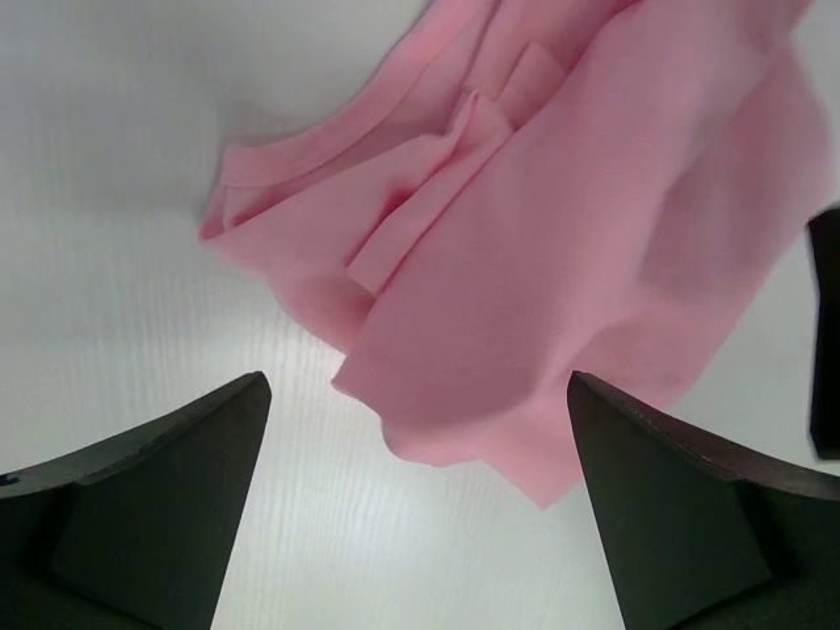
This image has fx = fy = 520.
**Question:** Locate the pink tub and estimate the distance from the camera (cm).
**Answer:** I don't see the pink tub anywhere in the frame.

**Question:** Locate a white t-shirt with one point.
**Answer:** I don't see any white t-shirt in this image.

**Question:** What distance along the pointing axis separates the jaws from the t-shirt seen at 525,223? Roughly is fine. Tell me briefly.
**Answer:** The t-shirt seen at 525,223 is 6 centimeters ahead.

